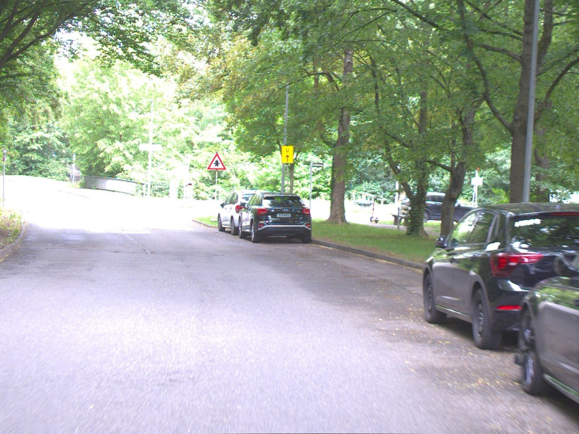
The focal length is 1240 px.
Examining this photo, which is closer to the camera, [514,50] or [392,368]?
[392,368]

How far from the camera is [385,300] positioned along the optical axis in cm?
1796

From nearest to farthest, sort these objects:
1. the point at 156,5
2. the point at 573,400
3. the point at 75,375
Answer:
the point at 573,400, the point at 75,375, the point at 156,5

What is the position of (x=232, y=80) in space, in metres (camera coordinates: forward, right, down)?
(46.74, -2.16, -5.12)

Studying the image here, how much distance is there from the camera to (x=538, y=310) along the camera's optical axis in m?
9.69

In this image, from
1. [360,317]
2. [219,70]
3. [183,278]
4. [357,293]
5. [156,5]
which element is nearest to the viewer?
[360,317]

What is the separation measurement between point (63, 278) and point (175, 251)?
394 inches

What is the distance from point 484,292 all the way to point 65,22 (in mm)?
24637

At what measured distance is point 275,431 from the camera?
7998mm

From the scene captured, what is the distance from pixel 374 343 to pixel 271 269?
11.7m

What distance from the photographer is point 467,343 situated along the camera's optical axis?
12.9m

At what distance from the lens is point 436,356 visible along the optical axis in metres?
11.8

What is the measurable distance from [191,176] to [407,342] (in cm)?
6488

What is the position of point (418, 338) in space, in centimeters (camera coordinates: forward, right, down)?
(1338, 140, 130)

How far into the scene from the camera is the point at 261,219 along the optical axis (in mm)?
36805

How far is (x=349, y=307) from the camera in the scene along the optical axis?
55.3 ft

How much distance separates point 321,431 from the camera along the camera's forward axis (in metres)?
8.12

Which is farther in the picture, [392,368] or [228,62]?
[228,62]

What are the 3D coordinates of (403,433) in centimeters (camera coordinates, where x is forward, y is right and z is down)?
(813, 75, 141)

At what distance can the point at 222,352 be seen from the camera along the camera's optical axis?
1202 centimetres

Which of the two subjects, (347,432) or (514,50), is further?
(514,50)

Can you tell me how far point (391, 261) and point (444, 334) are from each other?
13715 millimetres

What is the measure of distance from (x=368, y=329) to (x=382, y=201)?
56237 mm
